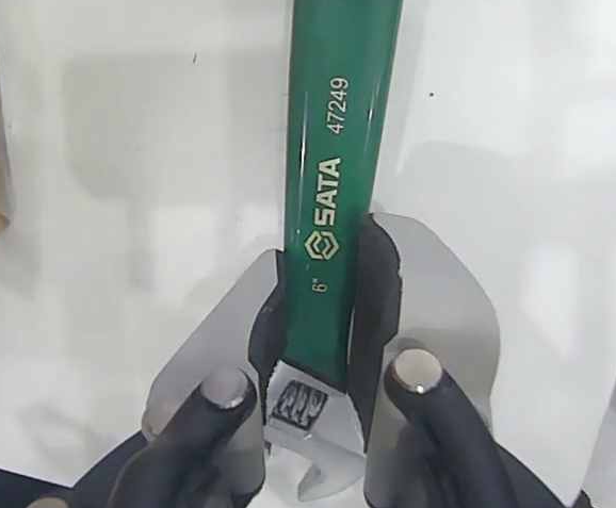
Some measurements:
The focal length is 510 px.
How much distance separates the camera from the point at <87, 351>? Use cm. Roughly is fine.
Depth: 17 cm.
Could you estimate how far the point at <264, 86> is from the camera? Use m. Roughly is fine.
The camera is 0.13 m from the point at <264, 86>.
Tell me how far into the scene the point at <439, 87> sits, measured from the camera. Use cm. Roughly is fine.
I'd estimate 12 cm.
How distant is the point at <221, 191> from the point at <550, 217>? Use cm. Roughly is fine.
Best guess: 8 cm.
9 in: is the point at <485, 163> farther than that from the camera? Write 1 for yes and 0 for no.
0
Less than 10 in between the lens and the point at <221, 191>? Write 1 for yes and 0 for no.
1
